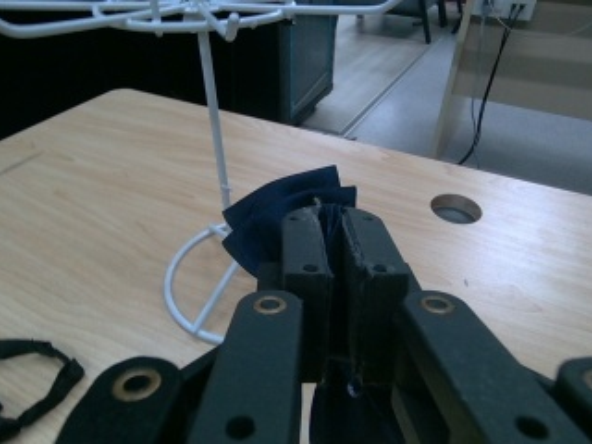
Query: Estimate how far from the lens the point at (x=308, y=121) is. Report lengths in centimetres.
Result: I'd say 200.2 centimetres.
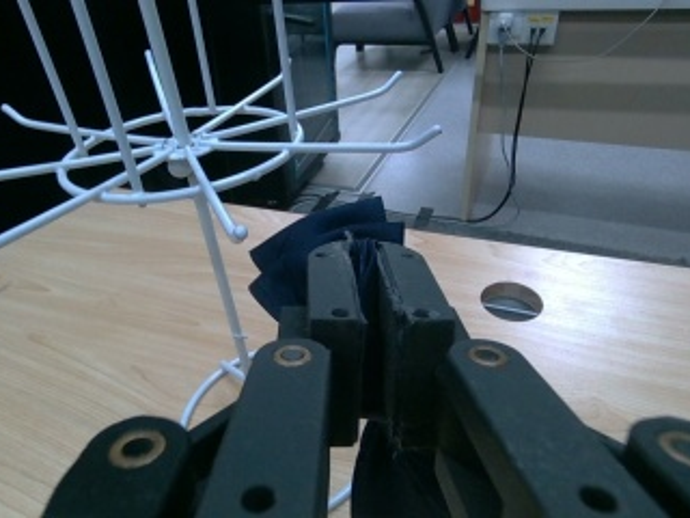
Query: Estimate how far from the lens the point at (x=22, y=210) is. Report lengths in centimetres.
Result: I'd say 121.3 centimetres.
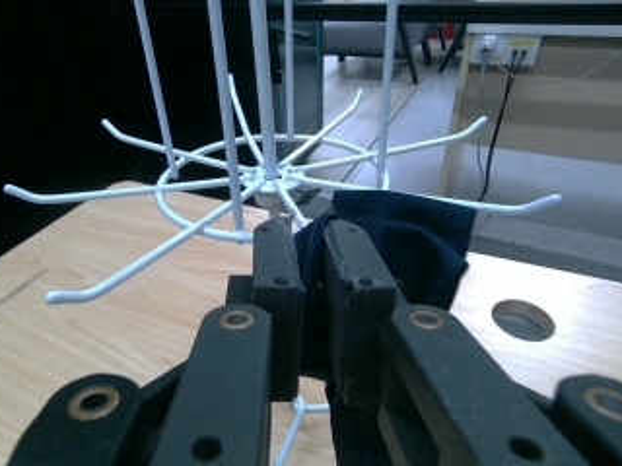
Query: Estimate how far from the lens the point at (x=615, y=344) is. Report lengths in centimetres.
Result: I'd say 36.6 centimetres.
